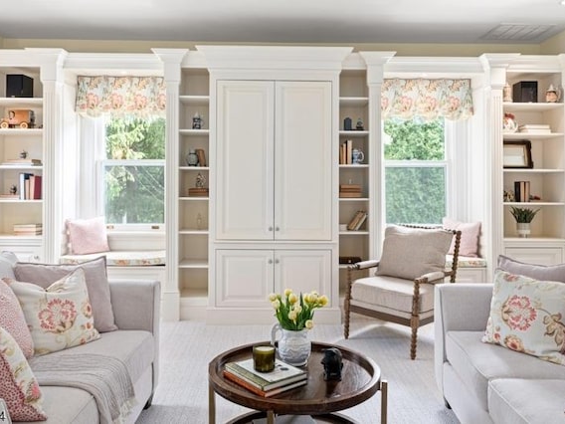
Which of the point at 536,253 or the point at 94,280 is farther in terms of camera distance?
the point at 536,253

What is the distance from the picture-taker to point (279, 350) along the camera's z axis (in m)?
2.12

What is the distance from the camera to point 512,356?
2.16 metres

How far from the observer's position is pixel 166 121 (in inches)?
171

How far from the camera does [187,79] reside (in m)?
4.77

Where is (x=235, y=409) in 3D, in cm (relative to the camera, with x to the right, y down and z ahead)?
(-27, 111, 260)

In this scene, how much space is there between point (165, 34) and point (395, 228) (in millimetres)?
2938

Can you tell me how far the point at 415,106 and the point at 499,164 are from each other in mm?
1028

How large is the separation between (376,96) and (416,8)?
81 centimetres

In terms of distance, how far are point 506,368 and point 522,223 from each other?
121 inches

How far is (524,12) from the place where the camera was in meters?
4.17

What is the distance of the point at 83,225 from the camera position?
182 inches

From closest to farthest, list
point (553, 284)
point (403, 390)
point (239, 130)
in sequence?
point (553, 284), point (403, 390), point (239, 130)

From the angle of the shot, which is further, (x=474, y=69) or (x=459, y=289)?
(x=474, y=69)

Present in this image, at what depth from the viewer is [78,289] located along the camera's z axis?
2.31m

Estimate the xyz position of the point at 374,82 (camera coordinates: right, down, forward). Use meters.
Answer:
(0.87, -1.24, 4.45)

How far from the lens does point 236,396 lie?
5.85 ft

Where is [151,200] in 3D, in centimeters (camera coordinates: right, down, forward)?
(-142, -12, 499)

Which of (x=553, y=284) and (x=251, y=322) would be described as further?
(x=251, y=322)

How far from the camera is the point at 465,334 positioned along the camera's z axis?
8.12 ft

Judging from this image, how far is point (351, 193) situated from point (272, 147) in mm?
921

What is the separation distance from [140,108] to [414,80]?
2.86 m

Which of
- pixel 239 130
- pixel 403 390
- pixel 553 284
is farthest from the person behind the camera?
pixel 239 130
